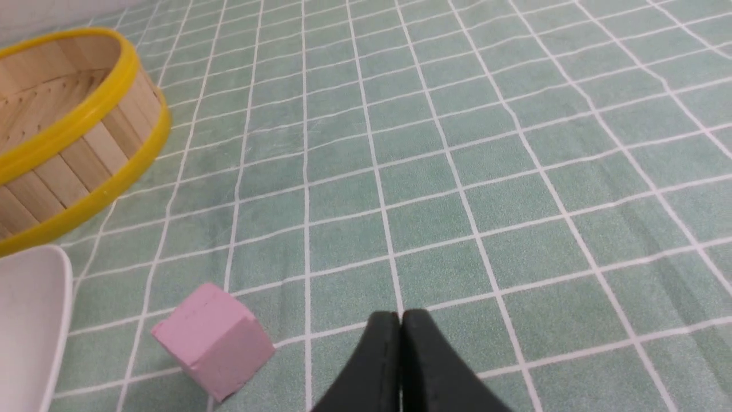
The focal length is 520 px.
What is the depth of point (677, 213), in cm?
27.5
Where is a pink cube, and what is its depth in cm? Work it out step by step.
Position in the image: (212, 335)
Edge pixels: (182, 302), (249, 377)
Size in the image = √((249 - 182)² + (377 - 302)²) = 101 px
Actual size ≈ 5.0 cm
Depth = focal length × actual size / size in the image = 520 × 5.0 / 101 = 25.7 cm
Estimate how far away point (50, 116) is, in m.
0.46
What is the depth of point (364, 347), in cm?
9.7
